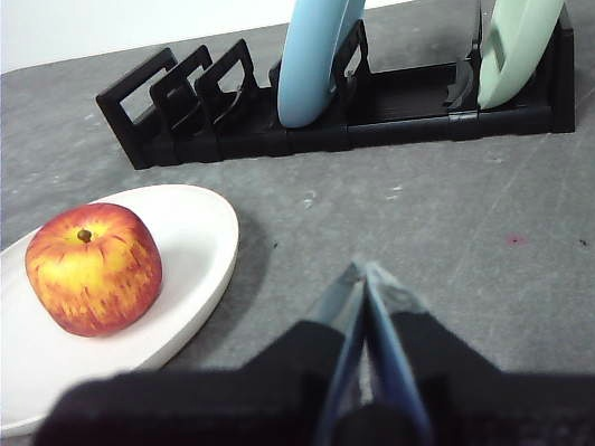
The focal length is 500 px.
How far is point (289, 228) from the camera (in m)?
0.364
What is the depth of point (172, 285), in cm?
33.8
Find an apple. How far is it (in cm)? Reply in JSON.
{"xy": [93, 262], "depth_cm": 27.6}
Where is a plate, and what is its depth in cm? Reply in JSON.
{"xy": [192, 225], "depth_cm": 37.6}
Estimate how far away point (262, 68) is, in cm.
65.4
